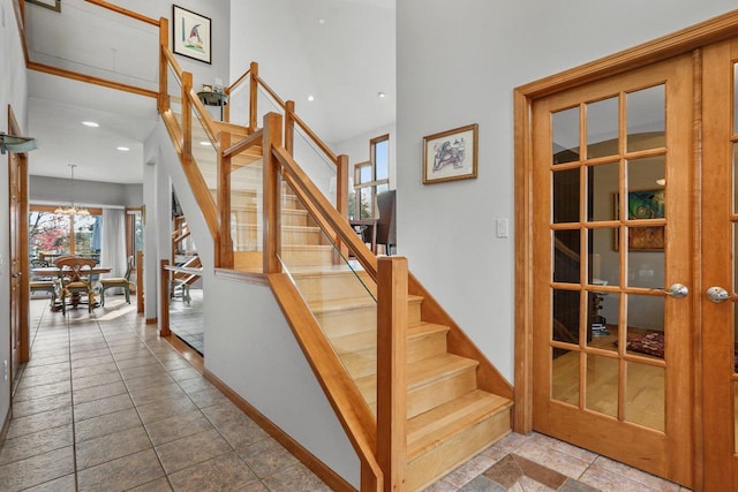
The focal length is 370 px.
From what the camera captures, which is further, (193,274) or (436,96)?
(193,274)

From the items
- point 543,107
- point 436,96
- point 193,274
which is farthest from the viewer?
point 193,274

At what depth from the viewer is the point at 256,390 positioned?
2354 mm

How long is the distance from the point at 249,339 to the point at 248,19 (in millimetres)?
7187

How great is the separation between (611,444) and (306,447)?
1.60 metres

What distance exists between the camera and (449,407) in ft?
6.97

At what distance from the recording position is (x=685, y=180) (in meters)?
1.73

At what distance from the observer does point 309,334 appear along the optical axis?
1.92 metres

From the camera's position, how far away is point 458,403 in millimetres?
2170

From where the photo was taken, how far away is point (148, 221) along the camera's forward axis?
5520mm

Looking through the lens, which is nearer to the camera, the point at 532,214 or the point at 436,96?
the point at 532,214

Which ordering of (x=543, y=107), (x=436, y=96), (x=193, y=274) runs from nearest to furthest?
(x=543, y=107), (x=436, y=96), (x=193, y=274)

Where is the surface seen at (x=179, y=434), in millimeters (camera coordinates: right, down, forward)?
(-1143, 1139, 2199)

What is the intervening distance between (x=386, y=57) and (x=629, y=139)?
19.7ft

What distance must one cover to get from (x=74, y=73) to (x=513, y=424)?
5588 mm

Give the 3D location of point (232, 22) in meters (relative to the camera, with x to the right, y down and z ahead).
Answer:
(-2.64, -4.32, 7.05)

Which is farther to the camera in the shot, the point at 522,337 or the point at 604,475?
the point at 522,337

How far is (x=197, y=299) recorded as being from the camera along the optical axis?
14.3 ft

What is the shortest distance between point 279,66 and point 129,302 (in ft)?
19.2

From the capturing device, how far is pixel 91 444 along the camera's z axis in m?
2.11

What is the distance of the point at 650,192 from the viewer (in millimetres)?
1840

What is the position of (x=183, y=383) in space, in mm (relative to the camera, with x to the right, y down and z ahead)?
(-1536, 1139, 3029)

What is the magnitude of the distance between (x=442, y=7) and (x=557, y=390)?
103 inches
